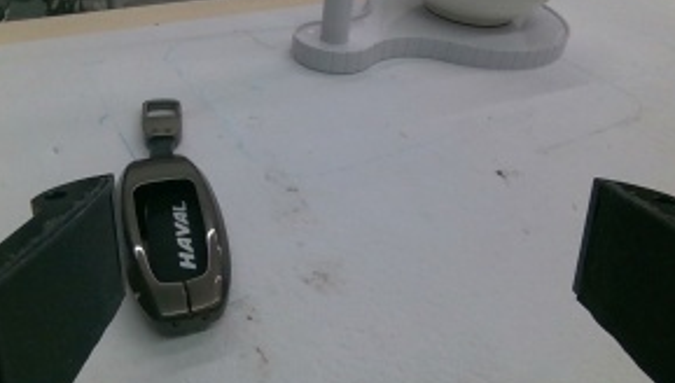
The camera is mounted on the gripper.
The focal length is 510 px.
spatial distance the key fob @ <176, 244> to the surface at <155, 272>	15 mm
3D dist the surface at <47, 8> to the surface at <295, 138>	1541 mm
distance camera to the key fob @ <176, 244>	185 mm
distance camera to the surface at <155, 272>	173 mm
